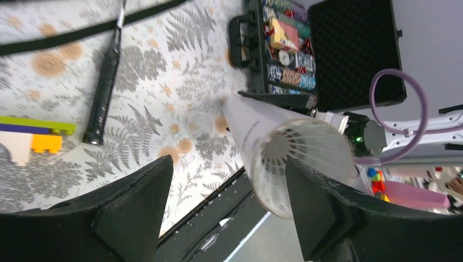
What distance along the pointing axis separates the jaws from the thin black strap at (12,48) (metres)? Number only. 0.223
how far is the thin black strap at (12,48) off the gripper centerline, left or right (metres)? 0.311 to the left
